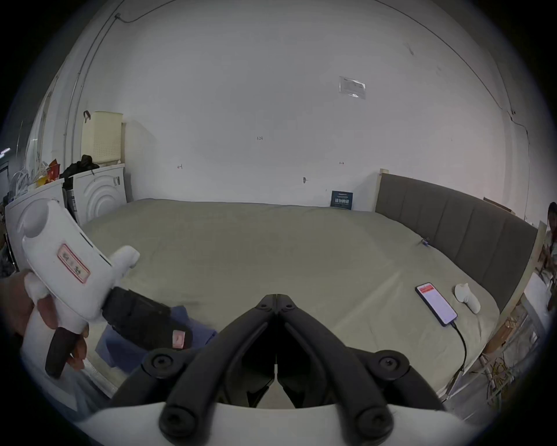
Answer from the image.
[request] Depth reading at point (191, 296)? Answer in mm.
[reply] ~314 millimeters
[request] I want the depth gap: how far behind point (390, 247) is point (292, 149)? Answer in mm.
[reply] ~513 millimeters
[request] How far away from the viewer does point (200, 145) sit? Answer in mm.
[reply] ~1051 millimeters
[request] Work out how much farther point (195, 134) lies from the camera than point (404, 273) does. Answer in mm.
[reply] ~604 millimeters
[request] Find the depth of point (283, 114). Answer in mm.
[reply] ~987 millimeters
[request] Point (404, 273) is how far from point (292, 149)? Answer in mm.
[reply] ~994 millimeters
